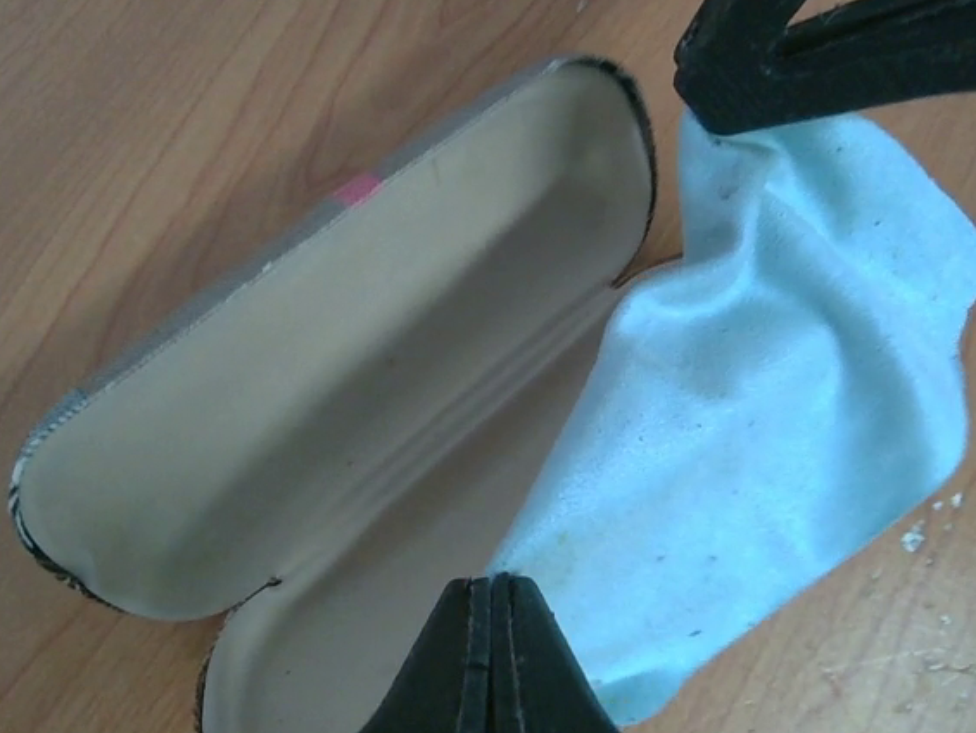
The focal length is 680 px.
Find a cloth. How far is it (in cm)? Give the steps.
Pixel: (771, 407)
Edges: (636, 719), (888, 135)
Size in the image = √((888 − 636)² + (719 − 135)²) = 636 px
Actual size ≈ 12.0 cm
Distance = focal length × actual size / size in the image = 680 × 12.0 / 636 = 12.8 cm
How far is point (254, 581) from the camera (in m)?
0.158
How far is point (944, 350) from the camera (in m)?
0.128
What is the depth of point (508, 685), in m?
0.067
